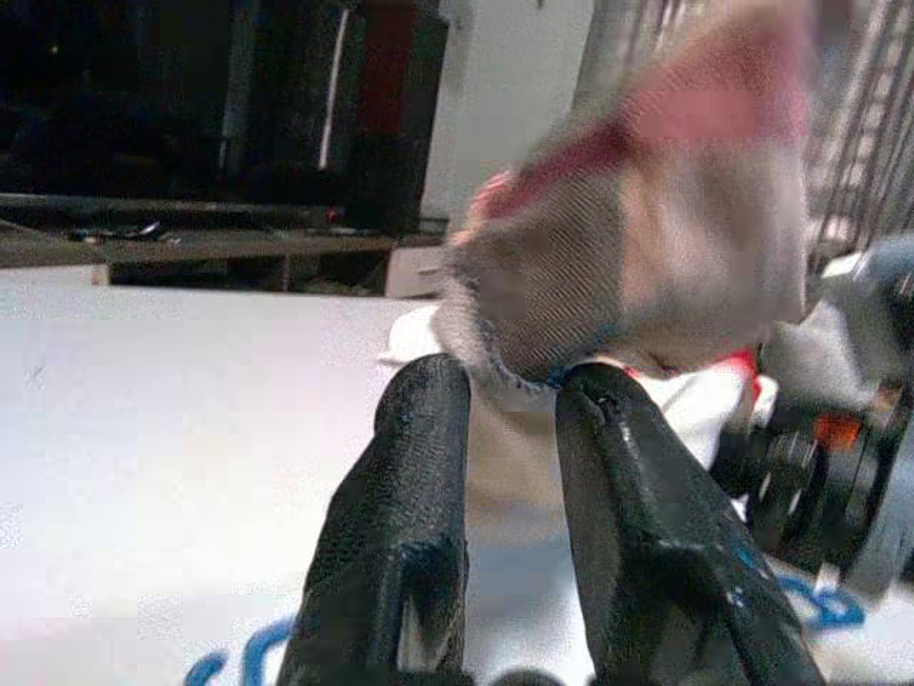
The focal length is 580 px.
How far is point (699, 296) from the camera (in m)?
0.091
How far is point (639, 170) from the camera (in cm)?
8.5
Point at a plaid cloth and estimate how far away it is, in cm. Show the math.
Location: (639, 243)
Opposite edges: (470, 370), (806, 127)
Apparent span = √((806 - 470)² + (370 - 127)²) = 415 px
Real span ≈ 5.9 cm
Depth = focal length · real span / apparent span = 580 · 5.9 / 415 = 8.2 cm
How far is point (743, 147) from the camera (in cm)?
8.0
